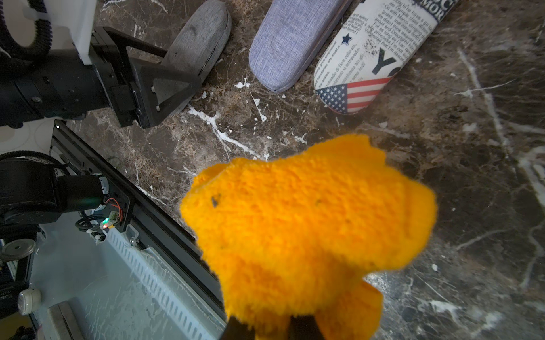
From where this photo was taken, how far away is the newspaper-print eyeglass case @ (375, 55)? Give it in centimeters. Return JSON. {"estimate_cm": 15.7}
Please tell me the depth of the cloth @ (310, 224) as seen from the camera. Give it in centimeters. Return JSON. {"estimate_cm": 6.2}
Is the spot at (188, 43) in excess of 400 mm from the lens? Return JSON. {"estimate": false}
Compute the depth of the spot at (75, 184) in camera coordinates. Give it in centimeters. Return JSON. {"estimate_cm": 34.2}
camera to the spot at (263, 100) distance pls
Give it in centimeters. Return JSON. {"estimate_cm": 23.9}
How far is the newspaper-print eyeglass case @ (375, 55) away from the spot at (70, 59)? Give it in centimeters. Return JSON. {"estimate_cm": 28.5}
